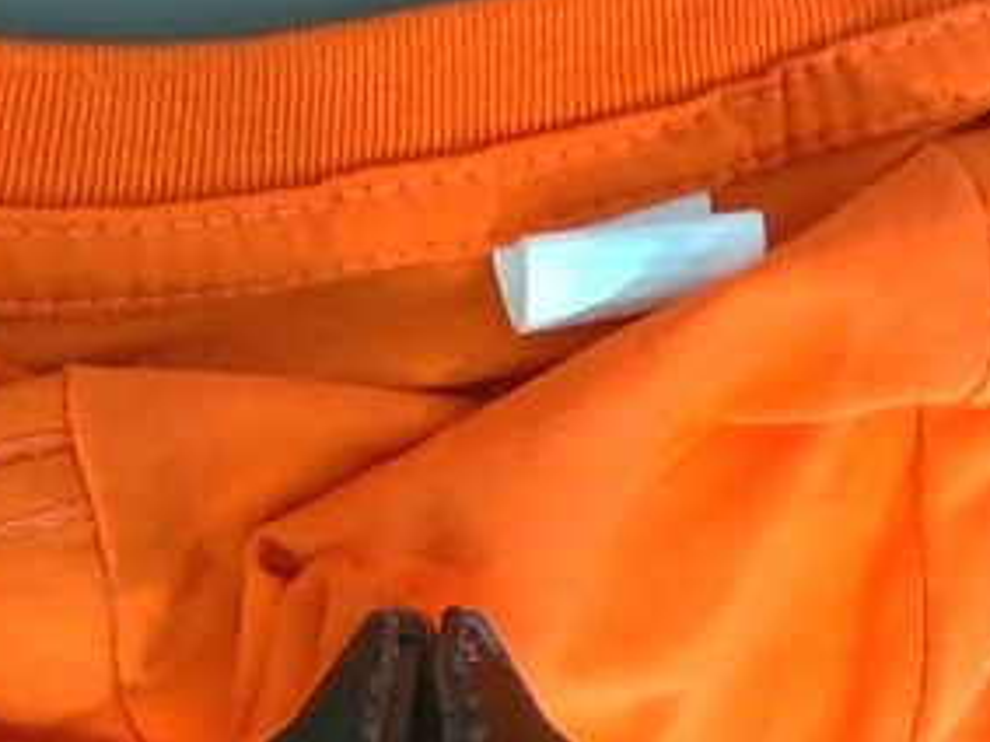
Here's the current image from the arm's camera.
**Question:** For a narrow frame that holds only half the photo, right or left, which half should go in so the collar is excluded?
**Answer:** right

**Question:** If the camera had to dodge the collar, which way should it dodge, left or right?
**Answer:** right

